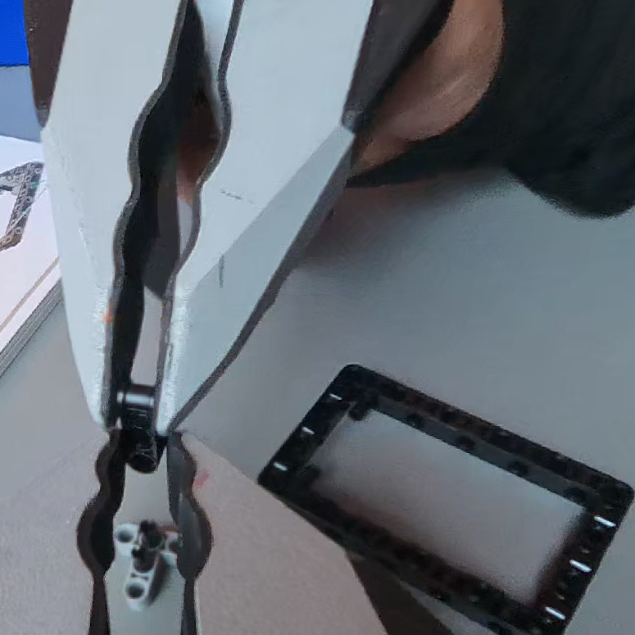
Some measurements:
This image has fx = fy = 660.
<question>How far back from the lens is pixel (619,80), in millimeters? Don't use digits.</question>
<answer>two hundred seventy-seven millimetres</answer>
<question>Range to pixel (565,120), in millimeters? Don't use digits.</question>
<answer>two hundred eighty-one millimetres</answer>
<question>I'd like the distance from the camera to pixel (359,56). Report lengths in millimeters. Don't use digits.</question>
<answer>one hundred forty-five millimetres</answer>
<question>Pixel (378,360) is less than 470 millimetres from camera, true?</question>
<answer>yes</answer>
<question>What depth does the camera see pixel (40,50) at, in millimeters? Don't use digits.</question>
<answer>one hundred fifty millimetres</answer>
